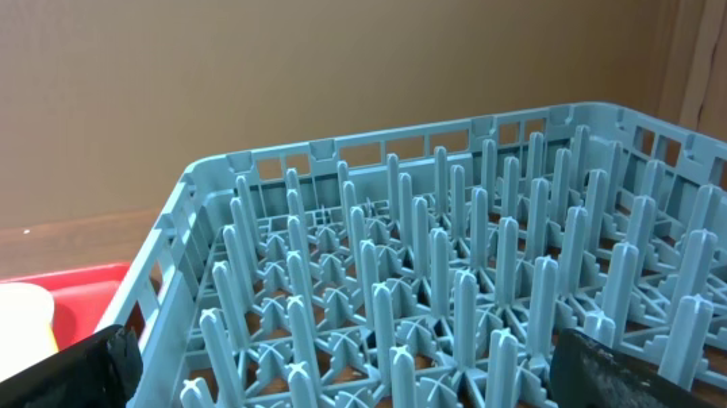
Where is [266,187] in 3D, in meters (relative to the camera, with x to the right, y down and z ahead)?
(-0.107, -0.019, 0.480)

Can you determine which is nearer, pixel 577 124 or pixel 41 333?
pixel 41 333

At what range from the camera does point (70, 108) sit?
52.9cm

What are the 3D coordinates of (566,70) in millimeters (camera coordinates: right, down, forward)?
(285, -187, 620)

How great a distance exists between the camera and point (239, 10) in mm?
515

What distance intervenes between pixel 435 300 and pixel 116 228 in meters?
0.443

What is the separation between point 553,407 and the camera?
0.280 meters

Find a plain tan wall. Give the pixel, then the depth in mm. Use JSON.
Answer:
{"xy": [252, 68], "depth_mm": 546}

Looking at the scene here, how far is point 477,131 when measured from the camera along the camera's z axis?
50.2 centimetres

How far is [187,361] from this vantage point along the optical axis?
0.326 meters

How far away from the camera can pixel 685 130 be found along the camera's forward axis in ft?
1.355

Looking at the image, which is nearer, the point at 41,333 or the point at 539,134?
the point at 41,333

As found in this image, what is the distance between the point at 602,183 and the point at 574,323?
15.3 cm

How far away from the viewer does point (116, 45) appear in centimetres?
50.7

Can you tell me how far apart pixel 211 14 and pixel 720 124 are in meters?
0.680

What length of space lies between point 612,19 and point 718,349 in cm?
45.7

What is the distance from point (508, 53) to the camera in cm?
59.6

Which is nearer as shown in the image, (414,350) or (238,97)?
(414,350)
